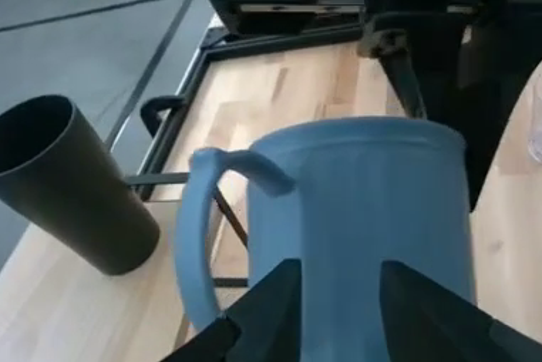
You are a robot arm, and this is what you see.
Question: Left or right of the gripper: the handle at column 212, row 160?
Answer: The answer is left.

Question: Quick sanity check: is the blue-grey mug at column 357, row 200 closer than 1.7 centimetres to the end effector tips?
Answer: No

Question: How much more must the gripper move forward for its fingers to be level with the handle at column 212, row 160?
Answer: About 2.5 centimetres.

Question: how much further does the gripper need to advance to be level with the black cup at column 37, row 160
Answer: The black cup at column 37, row 160 is 16.3 centimetres ahead.

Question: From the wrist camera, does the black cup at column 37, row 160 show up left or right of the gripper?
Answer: Left for the black cup at column 37, row 160.

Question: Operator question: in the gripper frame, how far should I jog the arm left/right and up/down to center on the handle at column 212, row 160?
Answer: It's 3.4 centimetres left and 2.2 centimetres up in the gripper's frame.

